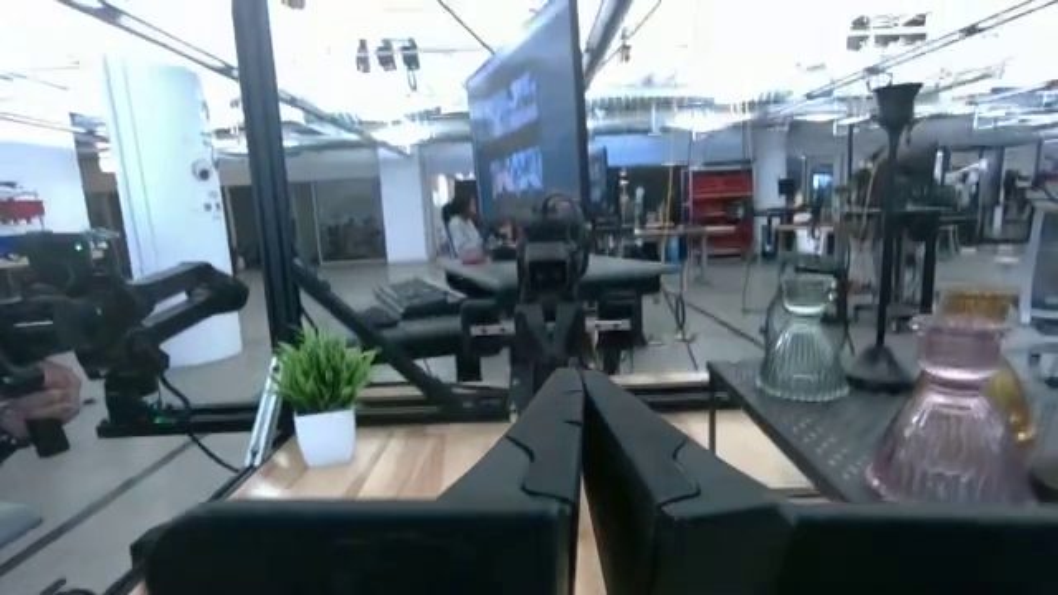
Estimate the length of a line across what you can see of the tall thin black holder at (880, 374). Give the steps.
True span ~ 23.6 cm
Edge pixels: (879, 390), (889, 86)
Apparent span = sqrt((889 - 879)**2 + (390 - 86)**2) = 304 px
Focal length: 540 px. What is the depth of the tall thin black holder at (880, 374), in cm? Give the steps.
Distance from the camera = focal length * true span / apparent span = 540 * 23.6 / 304 = 41.9 cm
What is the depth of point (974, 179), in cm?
392.3
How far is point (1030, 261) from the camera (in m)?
2.909
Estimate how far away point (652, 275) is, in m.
1.206
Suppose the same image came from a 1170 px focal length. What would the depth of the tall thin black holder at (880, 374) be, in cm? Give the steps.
Distance from the camera = focal length * true span / apparent span = 1170 * 23.6 / 304 = 90.8 cm
